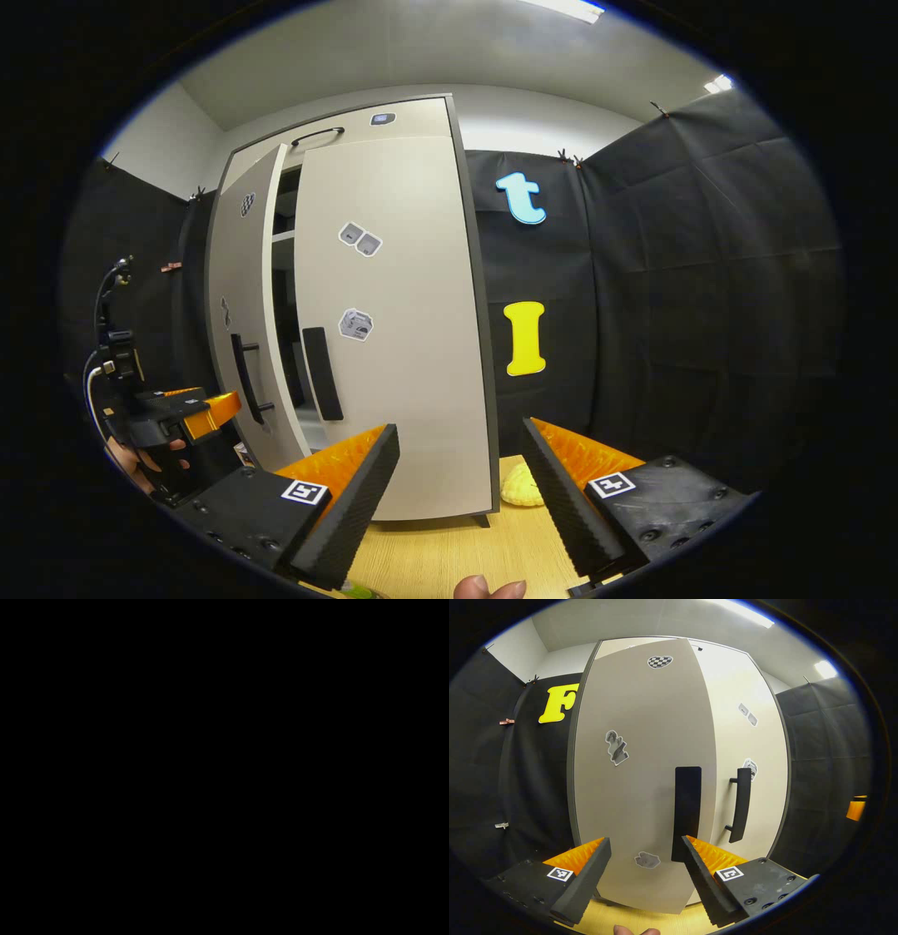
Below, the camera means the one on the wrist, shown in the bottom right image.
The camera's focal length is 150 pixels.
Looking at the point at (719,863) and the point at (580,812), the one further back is the point at (580,812).
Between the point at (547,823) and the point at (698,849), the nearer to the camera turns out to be the point at (698,849).
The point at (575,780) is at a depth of 9.8 in.
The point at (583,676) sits 10.5 in from the camera.
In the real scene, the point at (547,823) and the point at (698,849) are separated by 36.5 in, point to point.
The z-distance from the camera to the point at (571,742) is 10.0 in.
